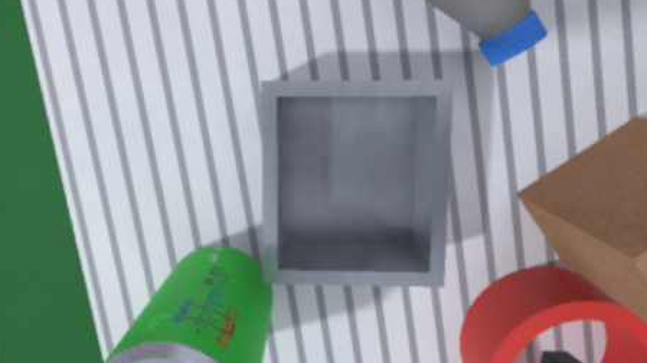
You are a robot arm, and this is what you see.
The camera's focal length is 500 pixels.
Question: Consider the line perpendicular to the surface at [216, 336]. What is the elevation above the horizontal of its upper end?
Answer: 0°

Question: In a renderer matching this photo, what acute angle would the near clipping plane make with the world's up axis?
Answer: 79°

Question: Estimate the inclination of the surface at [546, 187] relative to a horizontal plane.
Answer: 90°

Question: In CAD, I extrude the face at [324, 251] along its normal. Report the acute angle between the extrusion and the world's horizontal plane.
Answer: 0°

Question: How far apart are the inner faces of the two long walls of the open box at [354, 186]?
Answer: 7.6 cm

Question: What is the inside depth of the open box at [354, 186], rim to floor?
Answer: 4.3 cm

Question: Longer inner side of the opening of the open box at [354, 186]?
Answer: 8.7 cm

